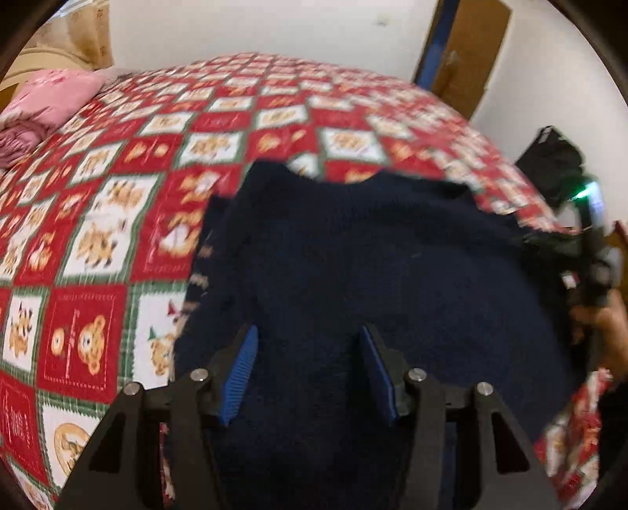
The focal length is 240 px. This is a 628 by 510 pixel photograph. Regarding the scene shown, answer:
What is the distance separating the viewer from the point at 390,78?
2.458ft

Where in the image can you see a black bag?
(554, 165)

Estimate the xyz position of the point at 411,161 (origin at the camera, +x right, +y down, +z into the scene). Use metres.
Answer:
(0.139, -0.142, 0.277)

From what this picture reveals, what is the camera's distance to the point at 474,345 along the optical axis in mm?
122

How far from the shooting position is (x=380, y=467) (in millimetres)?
86

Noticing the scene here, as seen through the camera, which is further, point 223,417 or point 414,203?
point 414,203

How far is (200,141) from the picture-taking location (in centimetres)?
26.1

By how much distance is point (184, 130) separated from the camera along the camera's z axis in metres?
0.273

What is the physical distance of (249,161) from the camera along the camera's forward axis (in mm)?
243

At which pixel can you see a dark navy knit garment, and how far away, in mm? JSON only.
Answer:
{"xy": [373, 274], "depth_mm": 147}

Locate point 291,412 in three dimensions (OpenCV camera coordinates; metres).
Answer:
(-0.007, 0.069, 0.101)

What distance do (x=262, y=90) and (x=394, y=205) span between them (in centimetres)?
42.8

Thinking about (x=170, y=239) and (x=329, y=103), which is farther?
(x=329, y=103)

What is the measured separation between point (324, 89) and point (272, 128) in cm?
27.4

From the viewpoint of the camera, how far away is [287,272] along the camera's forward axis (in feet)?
0.462

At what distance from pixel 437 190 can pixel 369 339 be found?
201 millimetres

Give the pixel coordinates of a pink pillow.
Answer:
(47, 102)

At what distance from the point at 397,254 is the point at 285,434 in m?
0.130

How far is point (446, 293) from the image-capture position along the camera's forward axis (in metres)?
0.143

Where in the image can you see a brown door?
[466, 51]

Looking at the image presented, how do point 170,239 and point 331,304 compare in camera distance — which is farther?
point 170,239
